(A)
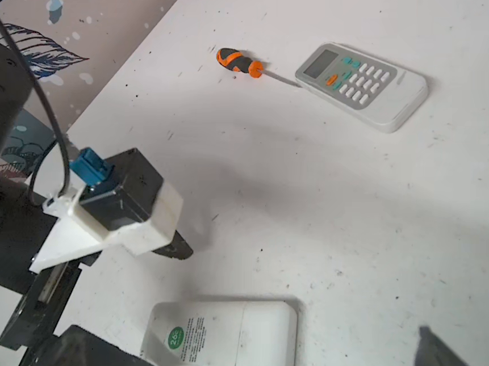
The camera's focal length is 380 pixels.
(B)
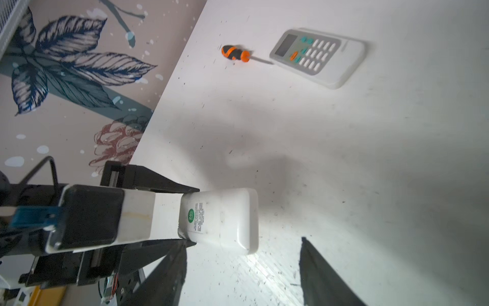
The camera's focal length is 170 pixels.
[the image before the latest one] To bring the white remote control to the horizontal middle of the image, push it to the left.
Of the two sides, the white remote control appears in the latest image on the right.
